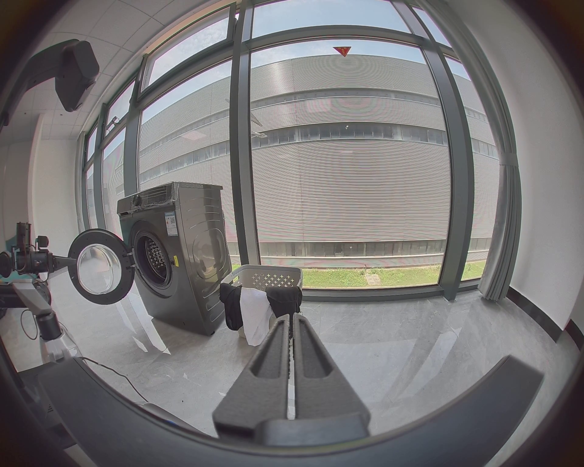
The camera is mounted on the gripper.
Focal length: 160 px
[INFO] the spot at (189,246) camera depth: 25.8 inches
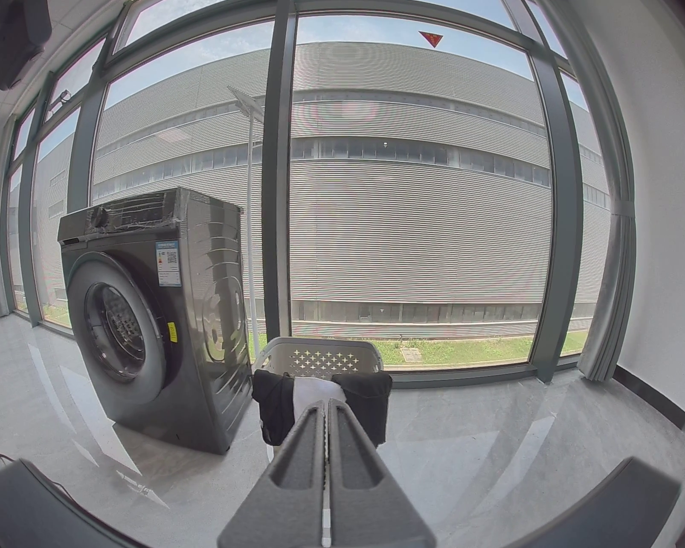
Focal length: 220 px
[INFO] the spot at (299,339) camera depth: 30.5 inches
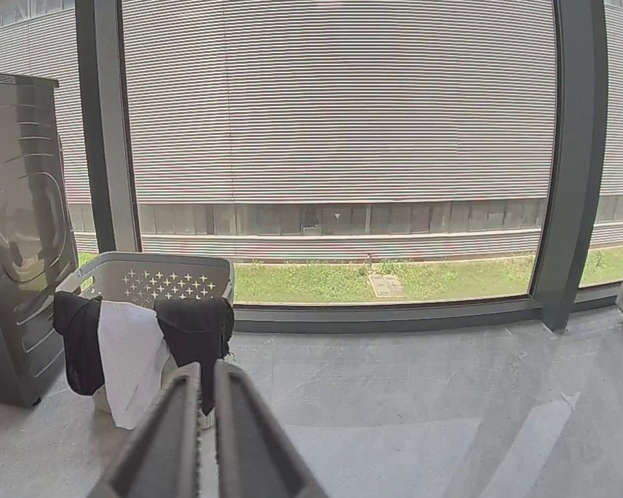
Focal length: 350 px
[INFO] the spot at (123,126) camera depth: 34.8 inches
